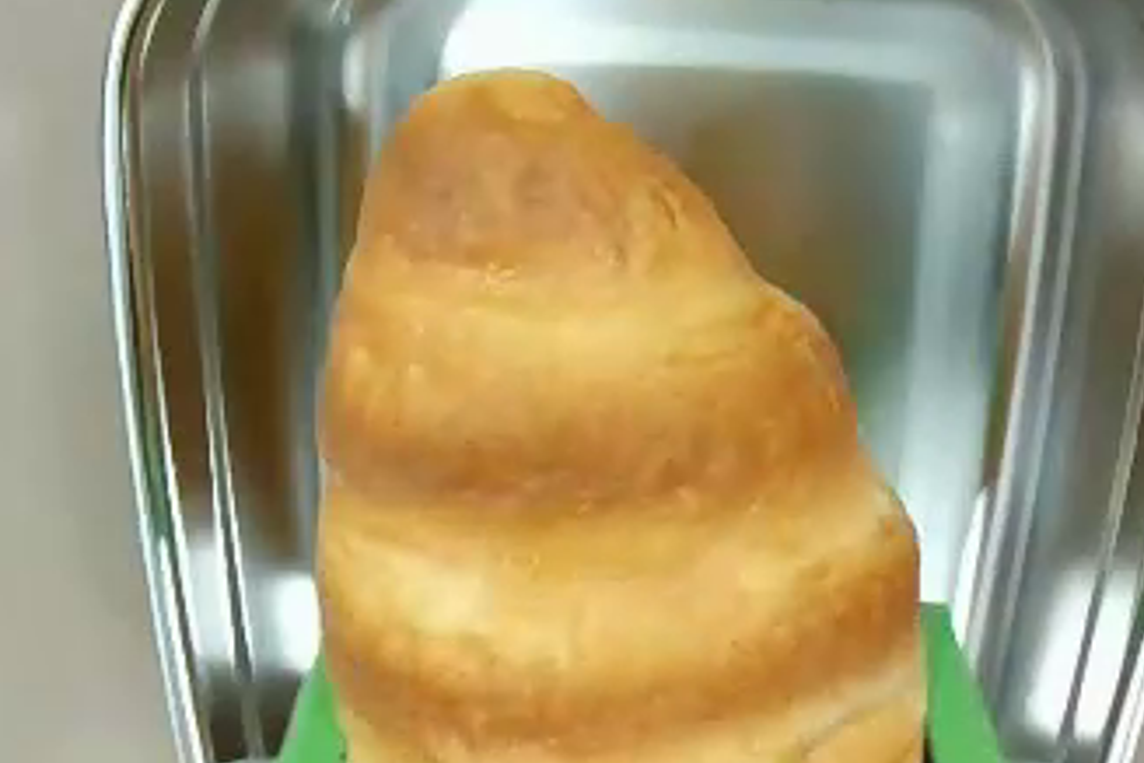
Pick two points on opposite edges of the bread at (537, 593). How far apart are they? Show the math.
Actual size ≈ 5.1 cm
Edge pixels: (325, 604), (915, 575)
Size in the image = sqrt((915 - 325)^2 + (604 - 575)^2) = 591 px
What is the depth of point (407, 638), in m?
0.098
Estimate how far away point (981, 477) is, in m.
0.194
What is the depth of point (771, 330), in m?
0.104
